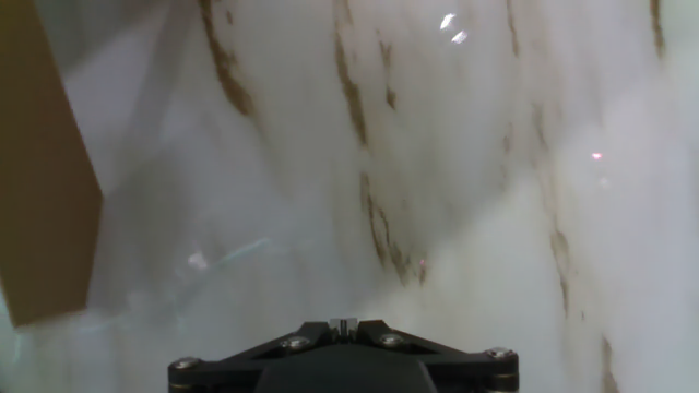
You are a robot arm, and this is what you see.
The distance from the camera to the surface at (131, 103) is 29.4 cm.
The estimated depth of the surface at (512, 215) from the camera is 30.3 cm.
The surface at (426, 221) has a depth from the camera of 30.0 cm.
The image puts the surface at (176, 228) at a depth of 29.2 cm.
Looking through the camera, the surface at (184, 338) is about 29.0 cm away.
